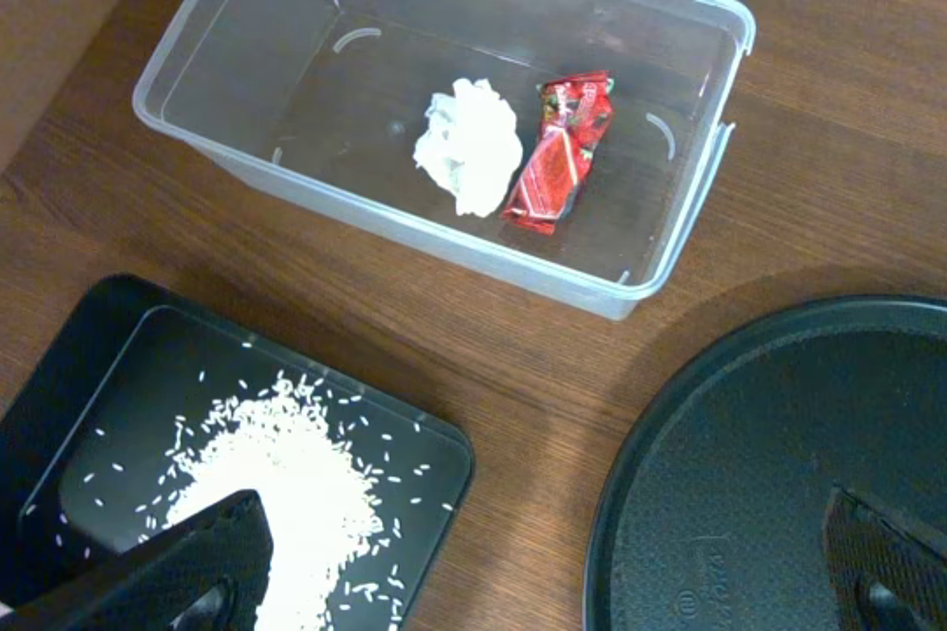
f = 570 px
Exceeds 40 mm in width: the tissue?
Answer: Yes
Distance of the red wrapper at column 577, row 107 relative to the shallow black tray at column 897, row 397? (in mm)
Answer: 276 mm
